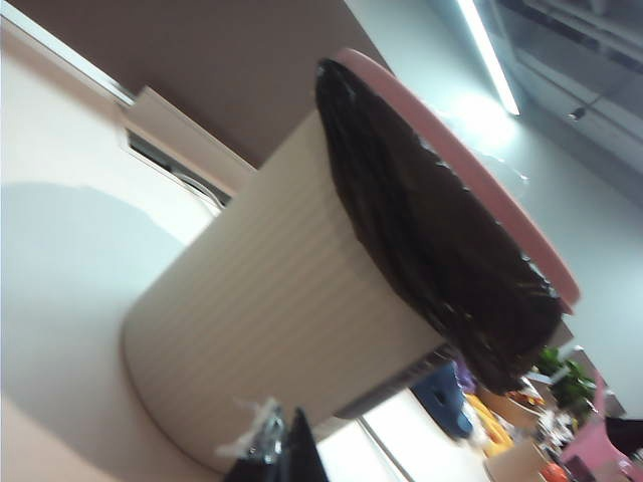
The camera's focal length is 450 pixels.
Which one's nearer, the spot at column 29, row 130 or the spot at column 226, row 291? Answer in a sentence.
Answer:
Comparing the spot at column 29, row 130 and the spot at column 226, row 291, the smaller distance from the camera belongs to the spot at column 226, row 291.
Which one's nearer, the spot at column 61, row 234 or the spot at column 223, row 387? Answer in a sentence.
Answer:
Comparing the spot at column 61, row 234 and the spot at column 223, row 387, the smaller distance from the camera belongs to the spot at column 223, row 387.
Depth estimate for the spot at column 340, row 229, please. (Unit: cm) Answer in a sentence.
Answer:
The spot at column 340, row 229 has a depth from the camera of 26.5 cm.
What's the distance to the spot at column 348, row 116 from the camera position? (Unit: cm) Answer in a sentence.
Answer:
From the viewpoint of this photo, the spot at column 348, row 116 is 25.6 cm away.
